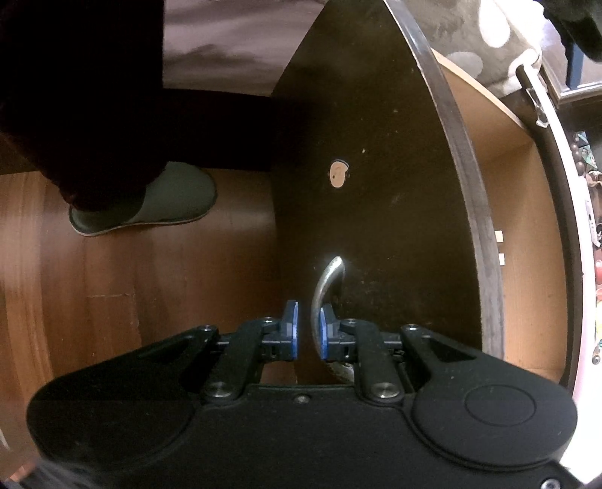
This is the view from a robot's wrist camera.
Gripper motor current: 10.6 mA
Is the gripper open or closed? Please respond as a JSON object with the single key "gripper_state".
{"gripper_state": "open"}
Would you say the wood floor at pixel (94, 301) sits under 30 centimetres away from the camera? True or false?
False.
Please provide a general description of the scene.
A black gripper is positioned at a curved metal handle on a dark brown panel, beside which a light brown interior is visible. A person in dark trousers and a greyish slipper stands on the floor to the left. Patterned fabric and assorted small items appear toward the right side of the photo.
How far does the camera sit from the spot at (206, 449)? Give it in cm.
3.8
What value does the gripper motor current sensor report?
10.6 mA
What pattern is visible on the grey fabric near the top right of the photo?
The grey fabric is marked with large, pale rounded spots.
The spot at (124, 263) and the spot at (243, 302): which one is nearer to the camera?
spot at (124, 263)
